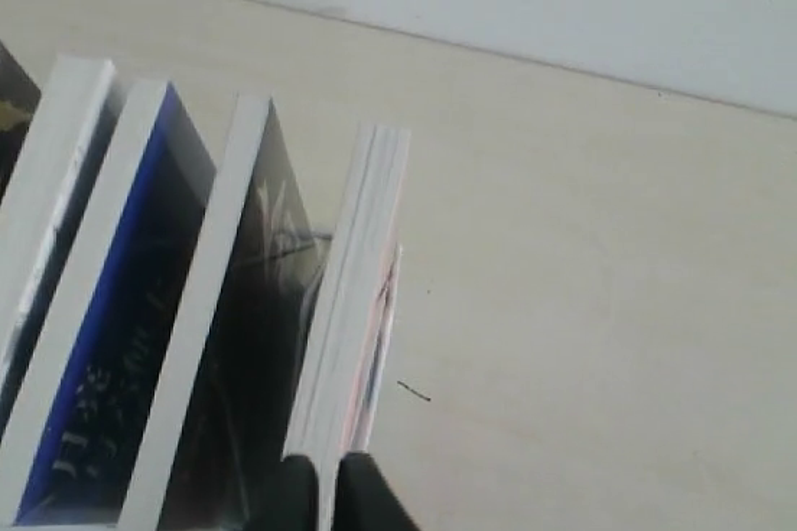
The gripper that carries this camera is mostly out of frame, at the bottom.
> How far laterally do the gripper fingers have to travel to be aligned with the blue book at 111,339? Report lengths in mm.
70 millimetres left.
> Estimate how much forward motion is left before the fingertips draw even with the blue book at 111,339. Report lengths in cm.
11.4 centimetres.
